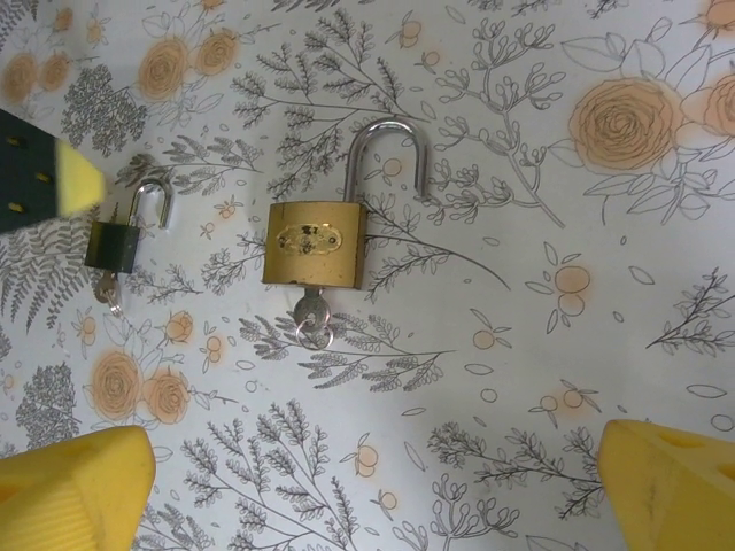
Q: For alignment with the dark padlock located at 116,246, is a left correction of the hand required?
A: yes
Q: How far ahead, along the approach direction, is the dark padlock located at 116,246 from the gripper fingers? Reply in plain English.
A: The dark padlock located at 116,246: 17.3 cm.
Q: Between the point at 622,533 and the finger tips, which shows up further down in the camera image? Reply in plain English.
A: In the camera image, the point at 622,533 appears further down.
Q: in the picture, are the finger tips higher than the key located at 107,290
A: No.
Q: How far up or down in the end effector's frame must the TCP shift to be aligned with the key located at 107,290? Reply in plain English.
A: The up/down move of the end effector in its own frame that lines it up with the key located at 107,290 is 4.9 cm down.
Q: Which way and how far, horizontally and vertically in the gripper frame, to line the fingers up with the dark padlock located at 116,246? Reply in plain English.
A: It's 14.8 cm to the left and 2.3 cm down in the gripper's frame.
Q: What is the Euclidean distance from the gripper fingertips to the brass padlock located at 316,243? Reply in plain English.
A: It's 12.3 cm.
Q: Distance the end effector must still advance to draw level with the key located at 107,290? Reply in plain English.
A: 16.7 cm.
